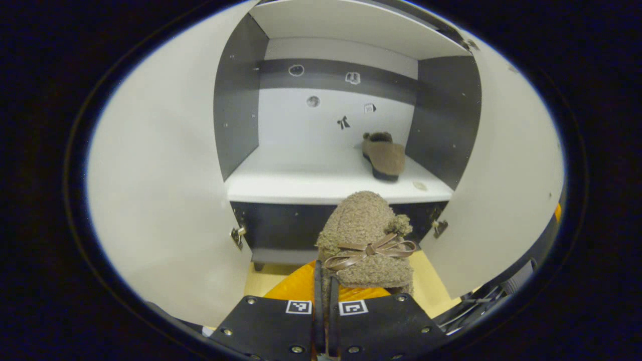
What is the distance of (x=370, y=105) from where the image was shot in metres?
0.41

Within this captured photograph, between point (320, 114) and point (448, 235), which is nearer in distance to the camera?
point (448, 235)

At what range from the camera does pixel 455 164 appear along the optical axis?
0.973 feet

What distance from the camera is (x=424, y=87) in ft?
1.13

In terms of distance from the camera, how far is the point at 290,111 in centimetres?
40.7

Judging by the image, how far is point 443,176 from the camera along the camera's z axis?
13.39 inches

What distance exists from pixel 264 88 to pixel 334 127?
251mm

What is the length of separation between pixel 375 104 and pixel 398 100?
3.44 inches

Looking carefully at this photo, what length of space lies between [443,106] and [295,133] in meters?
0.45

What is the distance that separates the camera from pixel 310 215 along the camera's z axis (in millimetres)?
467

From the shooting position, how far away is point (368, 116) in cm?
43.3

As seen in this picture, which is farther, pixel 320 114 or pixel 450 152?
pixel 320 114

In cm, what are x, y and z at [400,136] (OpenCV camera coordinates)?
(27.1, -17.5, 47.8)

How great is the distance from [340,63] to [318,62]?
61 millimetres

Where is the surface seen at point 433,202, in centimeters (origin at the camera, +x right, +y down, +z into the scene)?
(32.0, 6.8, 37.5)

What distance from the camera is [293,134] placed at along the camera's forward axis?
1.491 ft

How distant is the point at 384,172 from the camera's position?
296 millimetres

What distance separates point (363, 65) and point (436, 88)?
23.0 centimetres

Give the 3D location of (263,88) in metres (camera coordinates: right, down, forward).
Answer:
(-0.164, -0.298, 0.359)

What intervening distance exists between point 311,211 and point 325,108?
0.35 meters
